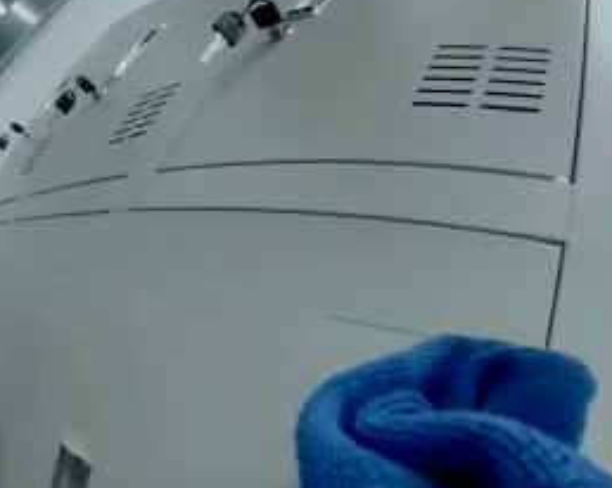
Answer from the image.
How do the spot at pixel [368, 477] and the spot at pixel [568, 238] compare, which is closer to the camera? Tell me briefly.
Answer: The spot at pixel [368, 477], it seems.
How far is the spot at pixel [198, 110] from where the picture was taken in cm? Answer in a sentence.
Answer: It's 29.3 cm away.
How far does the camera sit from the spot at pixel [181, 344] in cm? Tell me briefly.
Answer: 17.5 cm or so.
Guess how far the spot at pixel [179, 176] is from the lens. Report lengths in cm. Tell me briefly.
Answer: 25.2 cm from the camera.
What is the depth value of the spot at pixel [421, 335] in cm? Tell me briefly.
Answer: 11.9 cm from the camera.
Work out how far the spot at pixel [198, 425] is from the camera's viewpoint. Report lengths in cm. Tell me briefly.
Answer: Looks like 14.9 cm.
Using depth, how far is the spot at pixel [568, 238] from the spot at pixel [198, 110] in cm? Tell me briefly.
Answer: ~27.2 cm
